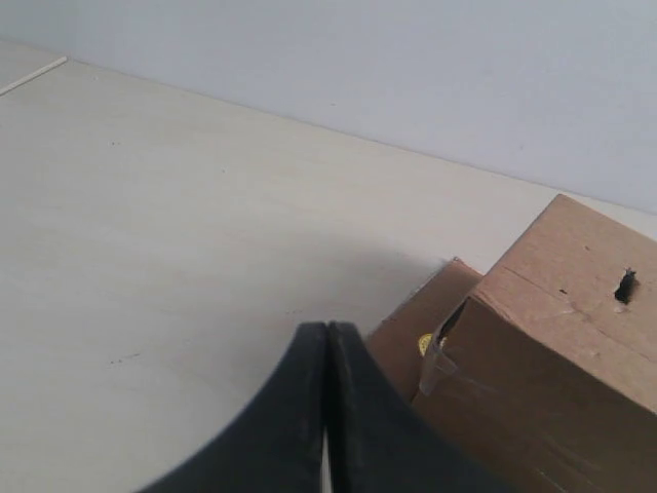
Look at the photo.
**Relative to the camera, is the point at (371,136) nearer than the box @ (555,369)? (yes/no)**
No.

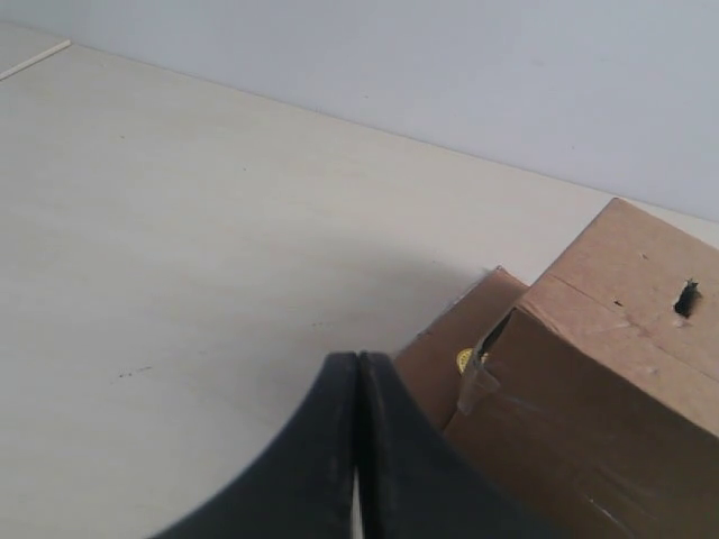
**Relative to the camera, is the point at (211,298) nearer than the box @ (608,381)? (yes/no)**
No.

